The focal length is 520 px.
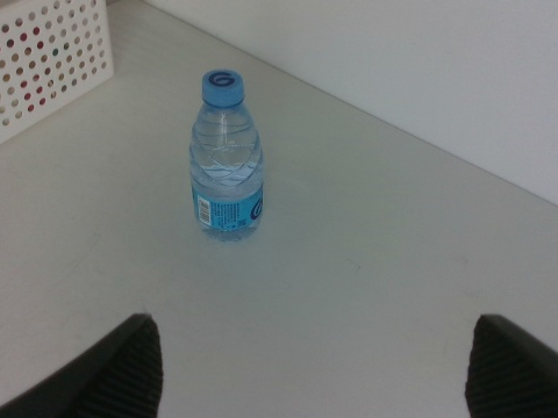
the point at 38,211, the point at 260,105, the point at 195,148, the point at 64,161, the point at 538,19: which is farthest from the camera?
the point at 260,105

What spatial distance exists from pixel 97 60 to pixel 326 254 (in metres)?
0.36

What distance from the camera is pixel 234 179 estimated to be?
440 mm

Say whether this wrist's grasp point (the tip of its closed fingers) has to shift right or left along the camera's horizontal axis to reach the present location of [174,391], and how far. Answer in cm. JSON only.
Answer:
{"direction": "left", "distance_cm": 8.9}

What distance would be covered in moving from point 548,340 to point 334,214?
22.6 centimetres

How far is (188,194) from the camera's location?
1.817 ft

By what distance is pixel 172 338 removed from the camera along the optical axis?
17.28 inches

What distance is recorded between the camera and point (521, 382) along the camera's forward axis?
0.307 ft

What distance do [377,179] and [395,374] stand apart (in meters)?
0.23

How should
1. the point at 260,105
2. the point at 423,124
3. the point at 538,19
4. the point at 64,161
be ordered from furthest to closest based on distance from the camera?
the point at 260,105 > the point at 423,124 > the point at 64,161 > the point at 538,19

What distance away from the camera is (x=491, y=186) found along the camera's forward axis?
587 millimetres

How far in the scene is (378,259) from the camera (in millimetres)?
508

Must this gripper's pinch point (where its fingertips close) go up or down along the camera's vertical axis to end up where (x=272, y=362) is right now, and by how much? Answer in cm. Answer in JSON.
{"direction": "down", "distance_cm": 9.4}

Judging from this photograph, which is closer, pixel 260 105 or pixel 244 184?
pixel 244 184

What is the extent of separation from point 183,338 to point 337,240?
7.00 inches

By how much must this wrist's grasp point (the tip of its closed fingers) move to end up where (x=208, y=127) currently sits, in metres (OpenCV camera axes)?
(-0.065, -0.096, 0.299)

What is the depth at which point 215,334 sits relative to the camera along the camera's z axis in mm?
444

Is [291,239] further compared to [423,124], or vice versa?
[423,124]

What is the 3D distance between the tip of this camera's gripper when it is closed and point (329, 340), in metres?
0.34

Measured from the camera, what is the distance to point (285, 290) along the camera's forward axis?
478mm

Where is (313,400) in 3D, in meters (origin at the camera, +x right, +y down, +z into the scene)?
(0.027, 0.148, 0.408)

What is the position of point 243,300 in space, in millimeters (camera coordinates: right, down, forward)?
(-32, 81, 469)

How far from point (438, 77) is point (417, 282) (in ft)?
0.76

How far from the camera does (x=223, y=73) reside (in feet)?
1.37

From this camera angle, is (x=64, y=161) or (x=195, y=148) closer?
(x=195, y=148)

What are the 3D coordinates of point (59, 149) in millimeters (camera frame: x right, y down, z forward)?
(-241, -66, 587)

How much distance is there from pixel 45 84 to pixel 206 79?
0.868 feet
